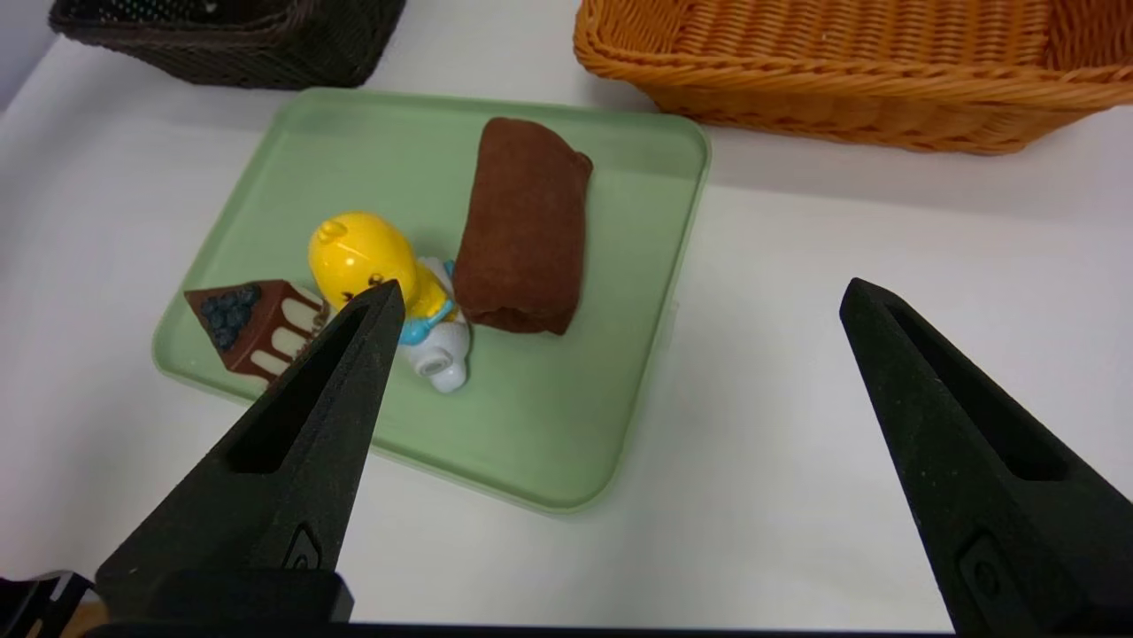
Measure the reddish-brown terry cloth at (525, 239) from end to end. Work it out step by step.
Real size ~ 12.5 cm
Opposite edges: (507, 330), (547, 129)
Size in the image = sqrt((547 - 507)**2 + (330 - 129)**2) = 205 px
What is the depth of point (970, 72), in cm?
26.4
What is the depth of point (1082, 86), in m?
0.249
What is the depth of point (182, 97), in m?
0.578
